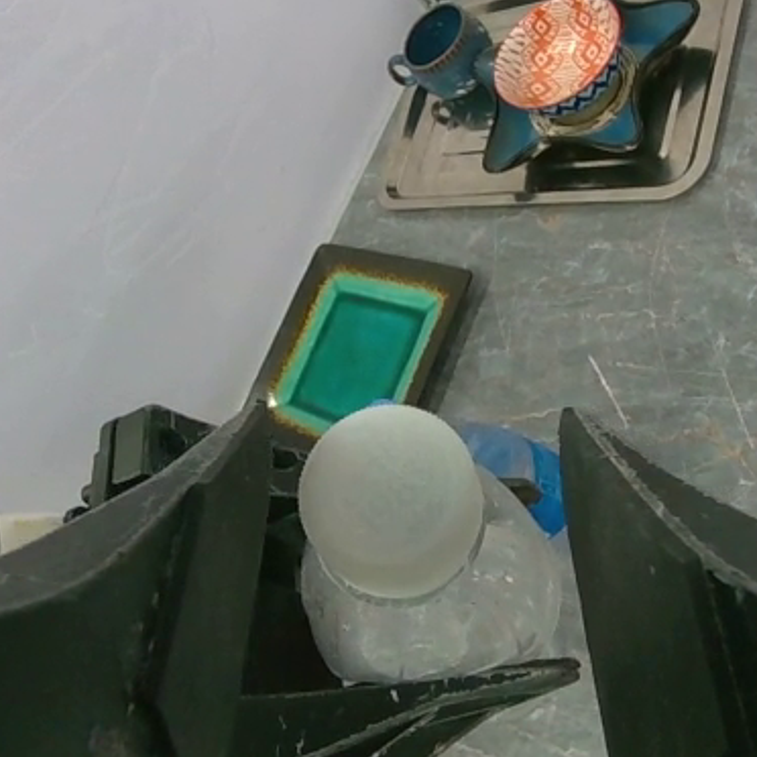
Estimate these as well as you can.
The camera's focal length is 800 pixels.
I'd like to know which is nearer the camera: the red-patterned bowl or the plain white cap.
Options: the red-patterned bowl | the plain white cap
-> the plain white cap
Grasp planning: width of the plain white cap?
Options: 3.3 centimetres | 6.6 centimetres | 1.7 centimetres
-> 3.3 centimetres
